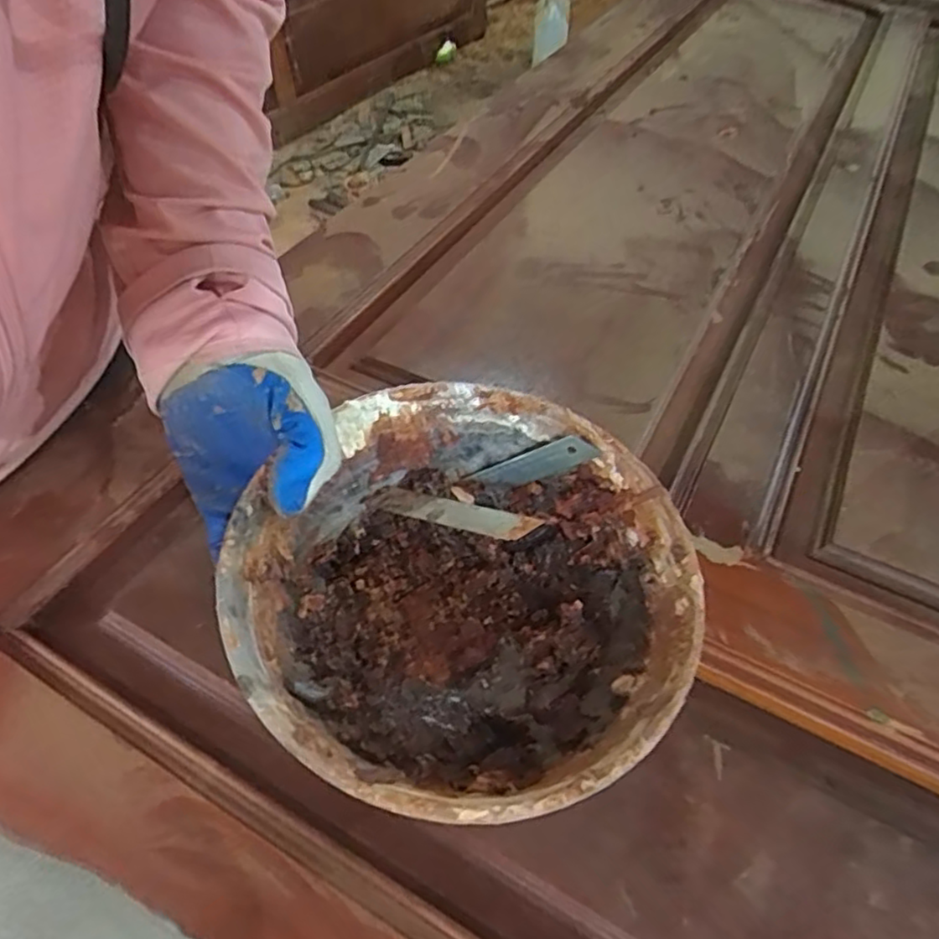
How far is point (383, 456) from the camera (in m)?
0.287
